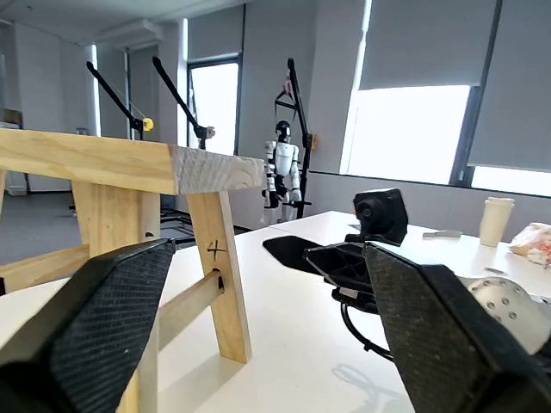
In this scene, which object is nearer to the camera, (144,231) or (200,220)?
(144,231)

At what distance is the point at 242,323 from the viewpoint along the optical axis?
292mm

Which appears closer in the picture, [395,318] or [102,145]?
[395,318]

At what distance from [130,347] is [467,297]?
8.8 centimetres

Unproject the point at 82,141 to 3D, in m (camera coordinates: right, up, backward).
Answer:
(-0.098, 0.042, -0.132)

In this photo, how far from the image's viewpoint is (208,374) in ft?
0.937

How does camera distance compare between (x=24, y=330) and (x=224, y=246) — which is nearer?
(x=24, y=330)

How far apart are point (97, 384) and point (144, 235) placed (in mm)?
96

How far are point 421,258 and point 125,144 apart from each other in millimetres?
133

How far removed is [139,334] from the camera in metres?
0.077

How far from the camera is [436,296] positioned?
0.062m

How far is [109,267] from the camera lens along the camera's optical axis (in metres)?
0.066

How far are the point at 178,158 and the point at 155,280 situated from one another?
0.210ft

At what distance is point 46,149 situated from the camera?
0.139 m

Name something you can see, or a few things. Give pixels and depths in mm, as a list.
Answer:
- stool leg (225, 283): 278 mm

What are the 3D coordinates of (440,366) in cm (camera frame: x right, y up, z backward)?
(3.9, -3.4, -6.2)

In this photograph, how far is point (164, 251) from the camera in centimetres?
9.3

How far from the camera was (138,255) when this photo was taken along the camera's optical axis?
7.6cm
